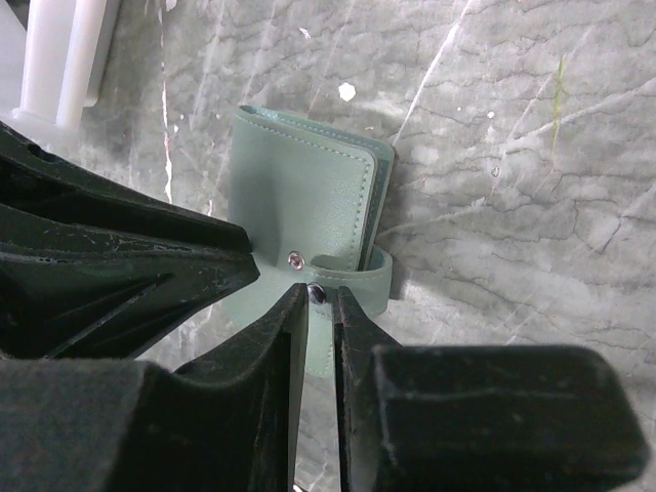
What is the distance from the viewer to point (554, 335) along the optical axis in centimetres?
13.5

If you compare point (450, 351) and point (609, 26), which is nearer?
point (450, 351)

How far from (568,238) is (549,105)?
41mm

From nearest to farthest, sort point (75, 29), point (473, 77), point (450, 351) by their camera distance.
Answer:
1. point (450, 351)
2. point (473, 77)
3. point (75, 29)

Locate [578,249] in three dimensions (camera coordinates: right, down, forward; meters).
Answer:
(0.075, 0.002, 0.124)

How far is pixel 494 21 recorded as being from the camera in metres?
0.121

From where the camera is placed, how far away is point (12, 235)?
105 mm

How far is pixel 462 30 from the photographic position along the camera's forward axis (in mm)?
127

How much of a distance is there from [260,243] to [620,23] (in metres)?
0.142

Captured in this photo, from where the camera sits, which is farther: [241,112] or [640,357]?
[241,112]

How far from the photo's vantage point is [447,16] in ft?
0.420

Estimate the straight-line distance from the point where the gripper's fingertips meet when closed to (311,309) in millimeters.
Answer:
21

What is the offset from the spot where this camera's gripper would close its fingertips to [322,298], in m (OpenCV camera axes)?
(-0.002, 0.005, 0.008)

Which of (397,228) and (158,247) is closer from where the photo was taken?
(158,247)

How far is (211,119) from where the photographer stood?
201 mm

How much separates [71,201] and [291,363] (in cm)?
9.3

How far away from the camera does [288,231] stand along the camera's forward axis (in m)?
0.164

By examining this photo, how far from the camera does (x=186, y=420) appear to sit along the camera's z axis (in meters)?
0.042

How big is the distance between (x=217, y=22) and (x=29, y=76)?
10.7 centimetres

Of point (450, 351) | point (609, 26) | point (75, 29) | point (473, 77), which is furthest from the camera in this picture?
point (75, 29)

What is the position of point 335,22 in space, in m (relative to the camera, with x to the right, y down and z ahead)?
(0.000, -0.083, 0.150)

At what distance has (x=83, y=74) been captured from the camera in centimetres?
20.7

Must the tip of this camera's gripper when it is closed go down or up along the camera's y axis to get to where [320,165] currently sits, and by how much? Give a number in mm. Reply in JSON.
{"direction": "up", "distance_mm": 45}

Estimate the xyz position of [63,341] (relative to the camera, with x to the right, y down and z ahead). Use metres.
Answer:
(-0.090, 0.033, 0.132)

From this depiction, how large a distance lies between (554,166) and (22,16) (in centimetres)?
32.1

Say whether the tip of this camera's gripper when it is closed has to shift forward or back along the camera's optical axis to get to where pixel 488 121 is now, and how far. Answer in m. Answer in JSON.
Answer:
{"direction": "back", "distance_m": 0.020}

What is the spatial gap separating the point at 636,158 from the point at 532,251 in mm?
39
